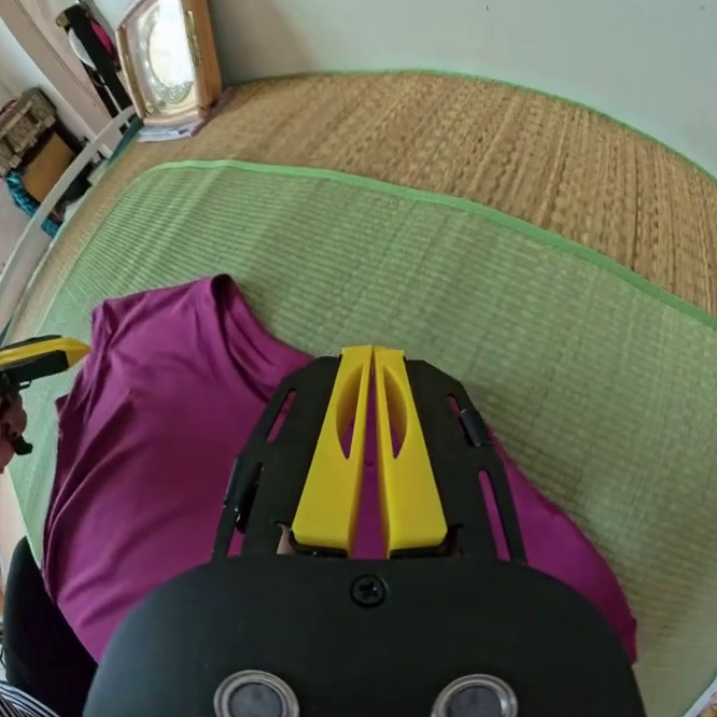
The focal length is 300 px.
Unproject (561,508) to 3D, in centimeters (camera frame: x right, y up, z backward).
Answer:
(14.6, -10.9, -17.3)

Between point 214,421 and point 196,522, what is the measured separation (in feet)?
0.316

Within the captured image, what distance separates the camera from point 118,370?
12.08 inches

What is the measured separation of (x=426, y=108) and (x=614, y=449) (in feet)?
1.493

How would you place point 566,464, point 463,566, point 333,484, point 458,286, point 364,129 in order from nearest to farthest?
point 463,566 → point 333,484 → point 566,464 → point 458,286 → point 364,129

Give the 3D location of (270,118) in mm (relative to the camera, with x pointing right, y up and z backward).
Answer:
(-154, 406, -410)

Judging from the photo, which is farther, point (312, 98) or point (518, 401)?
point (312, 98)

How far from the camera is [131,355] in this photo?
306mm

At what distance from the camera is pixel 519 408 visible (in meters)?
0.203

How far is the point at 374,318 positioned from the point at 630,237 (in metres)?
0.275

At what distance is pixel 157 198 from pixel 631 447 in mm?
712

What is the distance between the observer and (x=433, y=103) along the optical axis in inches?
12.94

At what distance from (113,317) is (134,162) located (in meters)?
0.526

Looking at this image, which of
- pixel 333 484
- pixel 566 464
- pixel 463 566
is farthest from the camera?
pixel 566 464

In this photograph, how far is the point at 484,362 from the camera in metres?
0.220

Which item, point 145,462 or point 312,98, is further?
point 312,98

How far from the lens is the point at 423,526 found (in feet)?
0.200

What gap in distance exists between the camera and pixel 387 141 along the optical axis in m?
0.321

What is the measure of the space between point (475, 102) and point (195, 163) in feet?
1.521

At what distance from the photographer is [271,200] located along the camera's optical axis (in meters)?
0.332

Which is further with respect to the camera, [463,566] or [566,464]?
[566,464]

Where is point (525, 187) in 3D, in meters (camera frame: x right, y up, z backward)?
(0.172, 0.178, -0.256)

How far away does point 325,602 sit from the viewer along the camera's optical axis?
43 mm
